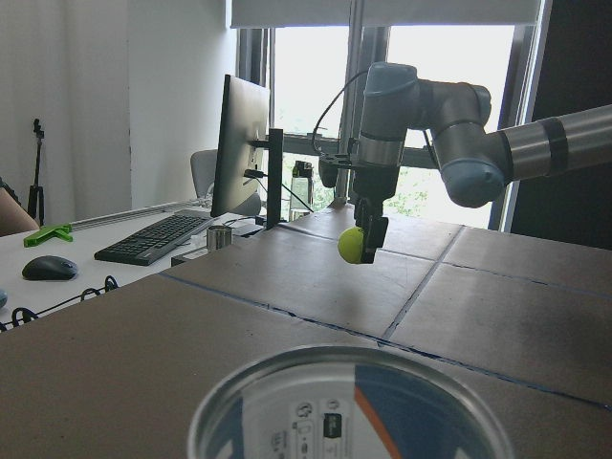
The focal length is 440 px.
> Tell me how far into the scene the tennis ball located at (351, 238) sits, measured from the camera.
73.8 centimetres
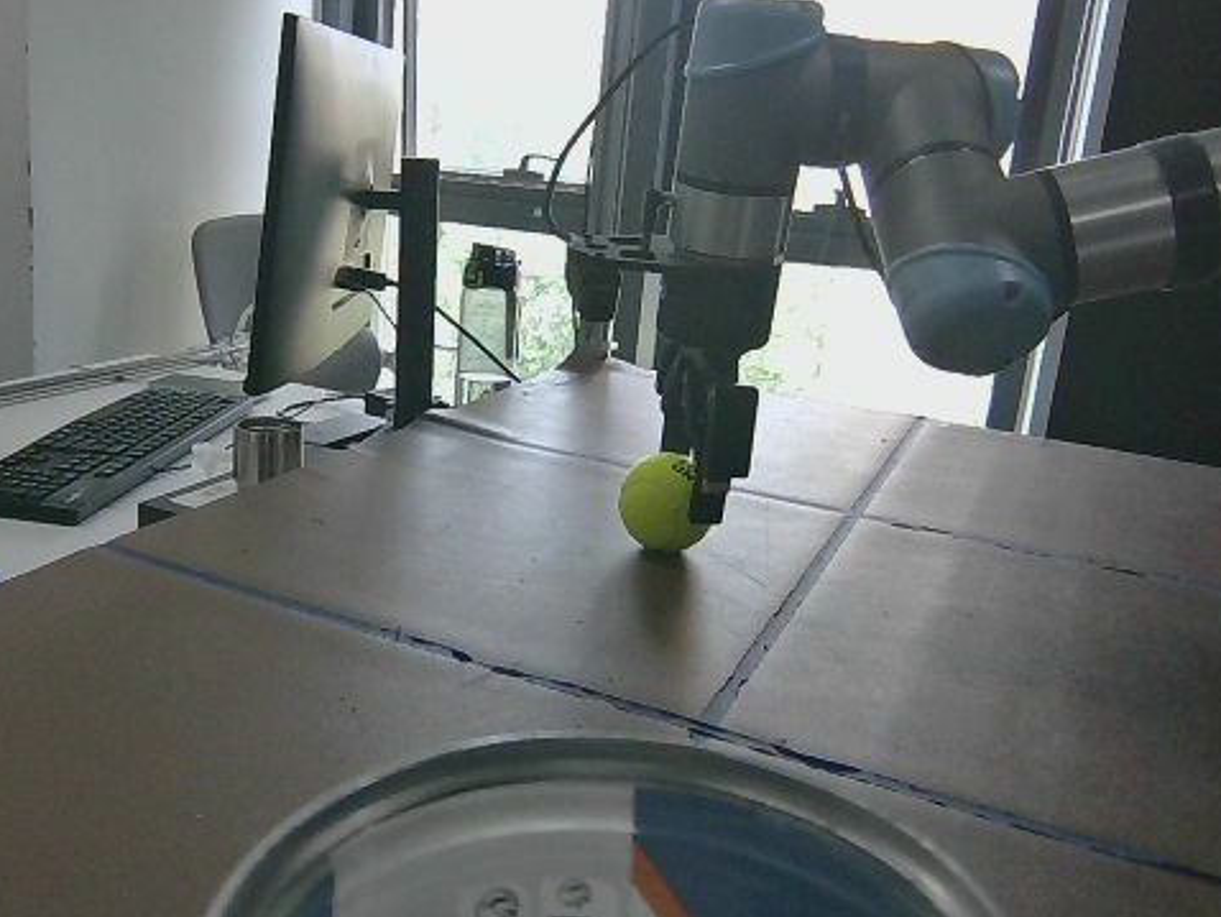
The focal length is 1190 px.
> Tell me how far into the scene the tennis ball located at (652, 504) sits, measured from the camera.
80.0 centimetres
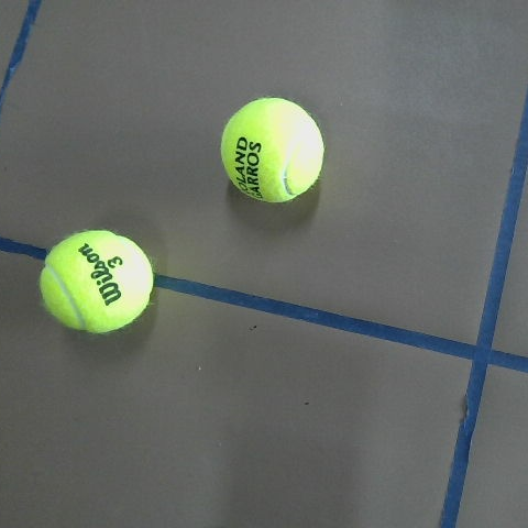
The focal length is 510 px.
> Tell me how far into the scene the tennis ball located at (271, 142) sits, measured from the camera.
30.9 centimetres
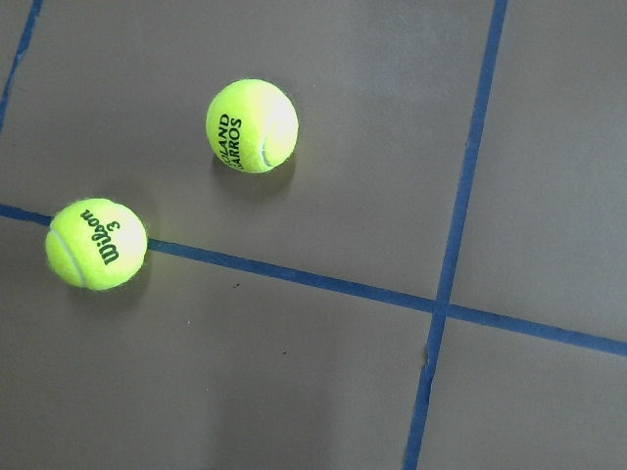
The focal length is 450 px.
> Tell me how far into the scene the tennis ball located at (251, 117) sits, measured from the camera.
30.8 centimetres
